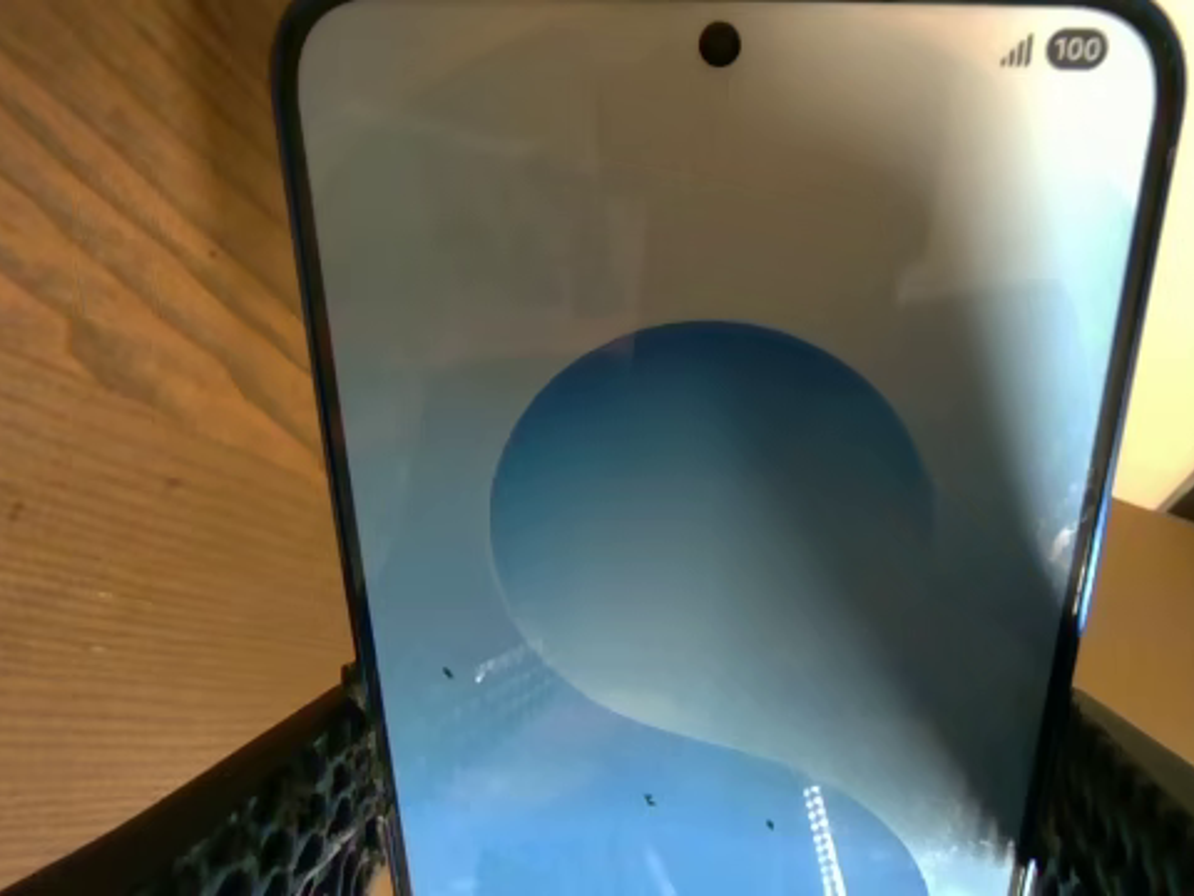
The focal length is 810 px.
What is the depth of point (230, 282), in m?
0.226
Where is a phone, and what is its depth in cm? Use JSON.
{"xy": [727, 245], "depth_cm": 6.9}
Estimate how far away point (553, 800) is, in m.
0.088
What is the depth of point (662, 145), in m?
0.067
